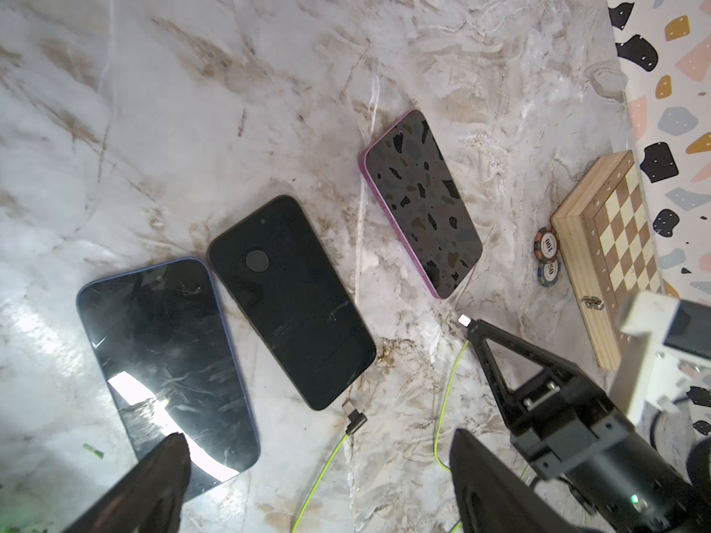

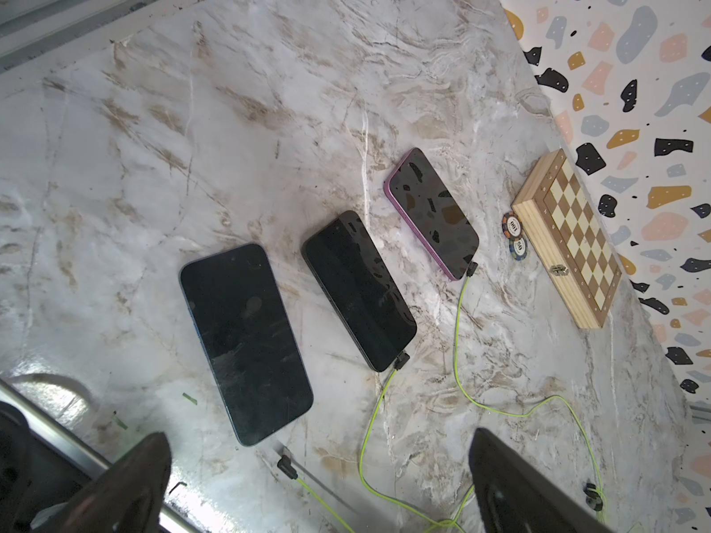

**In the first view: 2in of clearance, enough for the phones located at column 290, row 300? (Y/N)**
N

